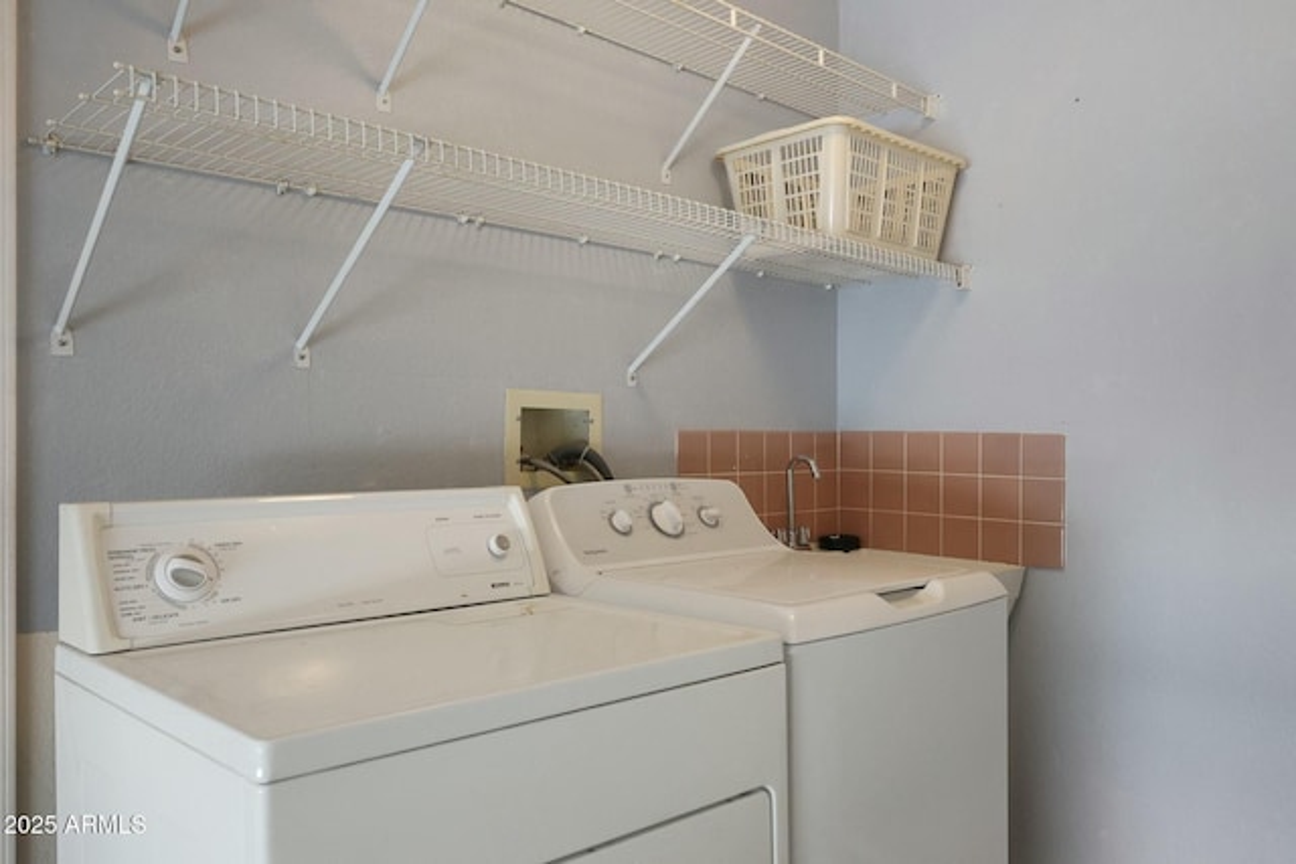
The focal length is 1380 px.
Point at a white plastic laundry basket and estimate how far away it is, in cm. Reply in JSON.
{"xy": [847, 183], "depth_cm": 279.8}
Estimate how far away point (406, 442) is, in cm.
240.0
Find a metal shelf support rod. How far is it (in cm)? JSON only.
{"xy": [98, 221], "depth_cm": 197.2}
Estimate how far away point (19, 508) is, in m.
1.98
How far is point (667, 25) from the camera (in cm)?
271.0
